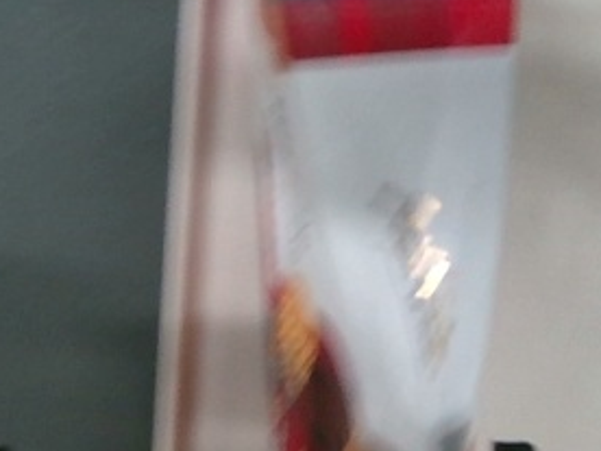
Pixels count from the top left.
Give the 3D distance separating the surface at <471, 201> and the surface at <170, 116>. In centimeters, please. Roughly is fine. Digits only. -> 12
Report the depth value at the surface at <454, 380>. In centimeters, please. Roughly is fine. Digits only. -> 14
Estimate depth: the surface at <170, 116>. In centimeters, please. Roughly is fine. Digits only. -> 23
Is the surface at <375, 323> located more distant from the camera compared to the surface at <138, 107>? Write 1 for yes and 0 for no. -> 0
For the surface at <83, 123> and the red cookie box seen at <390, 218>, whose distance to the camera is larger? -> surface at <83, 123>
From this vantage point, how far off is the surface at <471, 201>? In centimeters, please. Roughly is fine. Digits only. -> 14
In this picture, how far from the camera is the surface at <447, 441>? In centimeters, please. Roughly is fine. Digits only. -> 14
